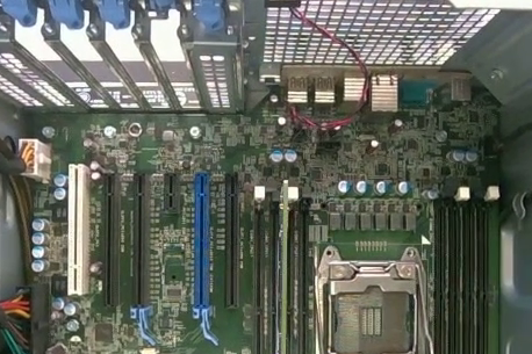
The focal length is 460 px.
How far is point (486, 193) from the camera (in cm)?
30.3
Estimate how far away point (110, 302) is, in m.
0.304
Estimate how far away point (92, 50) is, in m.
0.218
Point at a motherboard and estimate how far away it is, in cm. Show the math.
Location: (232, 261)
Endpoints: (52, 303), (496, 289)
Size in pixels = √((496 - 52)² + (303 - 289)²) = 444 px
Physical size ≈ 30.3 cm
Depth = focal length · physical size / size in pixels = 460 · 30.3 / 444 = 31.4 cm
